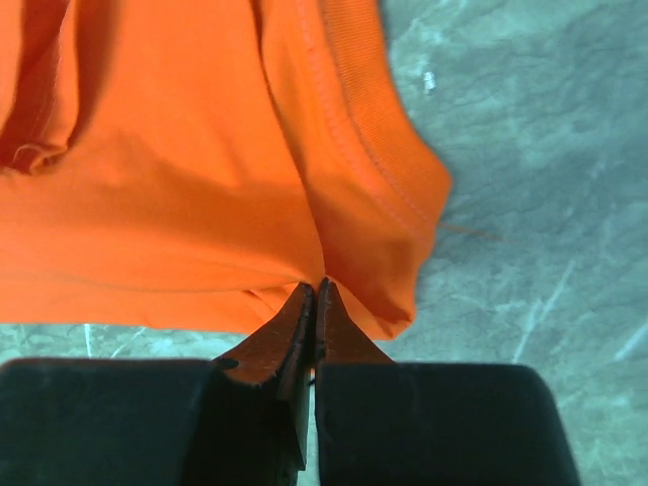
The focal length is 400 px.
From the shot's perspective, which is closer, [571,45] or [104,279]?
[571,45]

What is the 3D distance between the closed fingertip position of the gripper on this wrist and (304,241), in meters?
0.030

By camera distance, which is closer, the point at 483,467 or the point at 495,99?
the point at 483,467

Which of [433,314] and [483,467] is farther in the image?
[433,314]

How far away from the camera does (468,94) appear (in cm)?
15.4

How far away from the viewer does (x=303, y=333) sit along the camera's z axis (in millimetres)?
95

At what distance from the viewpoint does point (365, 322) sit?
0.181m

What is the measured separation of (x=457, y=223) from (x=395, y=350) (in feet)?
0.240

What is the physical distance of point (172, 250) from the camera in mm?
176

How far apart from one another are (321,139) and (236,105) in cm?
3.8

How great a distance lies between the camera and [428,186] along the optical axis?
0.165m

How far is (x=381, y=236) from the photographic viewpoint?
0.172m

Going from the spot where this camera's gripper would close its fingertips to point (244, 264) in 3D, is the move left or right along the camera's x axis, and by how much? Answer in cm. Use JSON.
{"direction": "left", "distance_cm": 3.3}

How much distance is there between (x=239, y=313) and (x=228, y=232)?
0.048m

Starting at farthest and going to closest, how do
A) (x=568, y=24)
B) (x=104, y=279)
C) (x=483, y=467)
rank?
(x=104, y=279) → (x=568, y=24) → (x=483, y=467)

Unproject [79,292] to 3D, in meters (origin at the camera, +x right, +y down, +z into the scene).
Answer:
(-0.130, 0.026, 0.203)

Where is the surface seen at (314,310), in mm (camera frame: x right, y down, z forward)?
(-5, 20, 114)

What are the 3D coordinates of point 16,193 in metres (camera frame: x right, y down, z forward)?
(-0.142, -0.021, 0.177)

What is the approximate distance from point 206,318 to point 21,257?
90 mm

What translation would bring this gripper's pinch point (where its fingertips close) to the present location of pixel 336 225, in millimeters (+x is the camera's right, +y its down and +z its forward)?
(7, -25, 23)

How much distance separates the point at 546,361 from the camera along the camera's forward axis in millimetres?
193

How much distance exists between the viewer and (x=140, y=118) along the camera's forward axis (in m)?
0.169

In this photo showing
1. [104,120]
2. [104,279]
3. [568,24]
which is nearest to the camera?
[568,24]

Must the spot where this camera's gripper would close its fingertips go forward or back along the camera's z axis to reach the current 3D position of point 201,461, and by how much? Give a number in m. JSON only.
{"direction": "back", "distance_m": 0.116}

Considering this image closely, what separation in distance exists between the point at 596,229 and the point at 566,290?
3.0cm

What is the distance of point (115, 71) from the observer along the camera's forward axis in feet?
0.533

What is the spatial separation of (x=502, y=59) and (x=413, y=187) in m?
0.058
